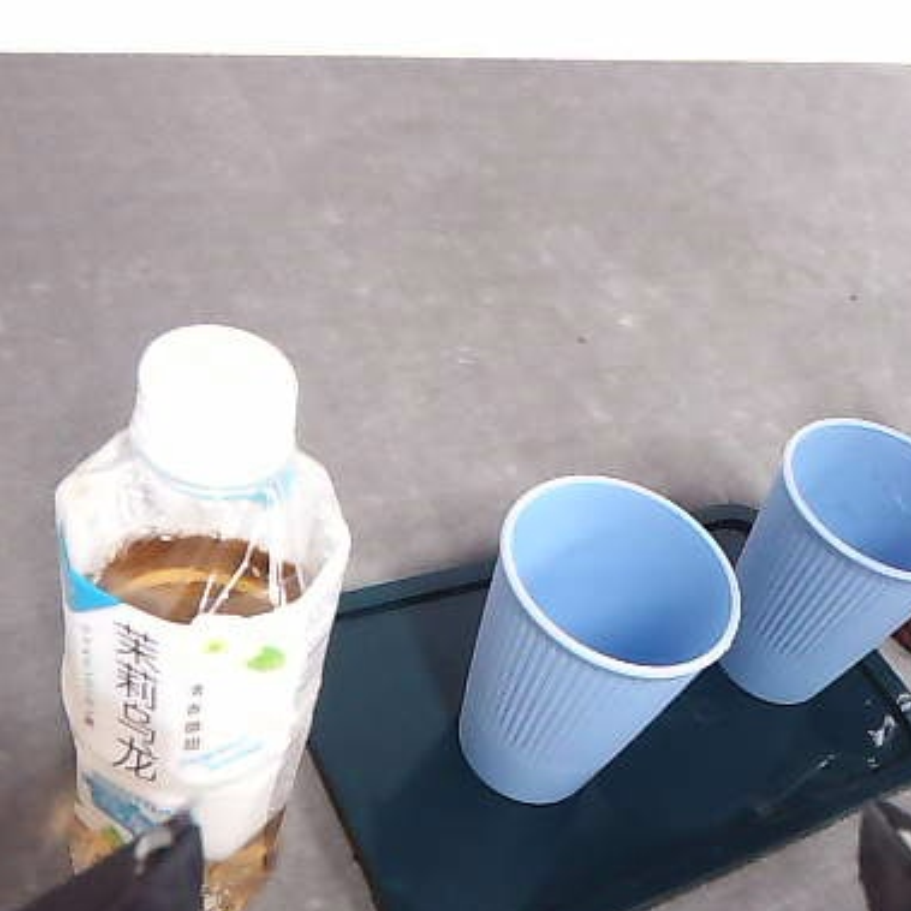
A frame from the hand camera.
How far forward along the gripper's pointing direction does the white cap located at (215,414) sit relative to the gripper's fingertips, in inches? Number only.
4.5

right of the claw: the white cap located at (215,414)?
No

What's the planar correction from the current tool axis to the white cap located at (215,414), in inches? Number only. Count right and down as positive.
-2.6, -1.0

